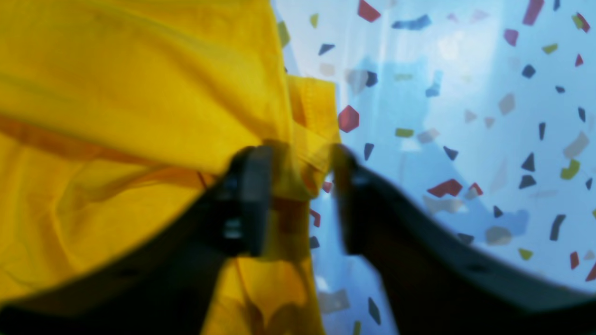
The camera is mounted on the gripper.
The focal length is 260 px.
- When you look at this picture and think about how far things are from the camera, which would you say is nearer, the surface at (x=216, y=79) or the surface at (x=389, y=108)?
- Depth-wise, of the surface at (x=216, y=79) and the surface at (x=389, y=108), the nearer is the surface at (x=216, y=79).
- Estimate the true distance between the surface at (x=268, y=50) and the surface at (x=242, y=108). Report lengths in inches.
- The surface at (x=242, y=108) lies at a distance from the surface at (x=268, y=50) of about 1.2 inches.
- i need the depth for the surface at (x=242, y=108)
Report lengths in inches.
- The range from the camera to the surface at (x=242, y=108) is 4.7 inches.
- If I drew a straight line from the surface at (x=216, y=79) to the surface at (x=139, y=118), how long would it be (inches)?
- The real-world distance between the surface at (x=216, y=79) and the surface at (x=139, y=118) is approximately 1.6 inches.
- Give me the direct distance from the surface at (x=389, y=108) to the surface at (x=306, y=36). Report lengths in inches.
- Straight-line distance, the surface at (x=389, y=108) to the surface at (x=306, y=36): 2.3 inches.
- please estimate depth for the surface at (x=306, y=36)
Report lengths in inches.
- Measured from the camera, the surface at (x=306, y=36) is 5.6 inches away.
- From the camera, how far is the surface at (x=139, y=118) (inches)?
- The z-distance from the camera to the surface at (x=139, y=118) is 4.8 inches.
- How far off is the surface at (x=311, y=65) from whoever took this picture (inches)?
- The camera sees the surface at (x=311, y=65) at a depth of 5.6 inches.
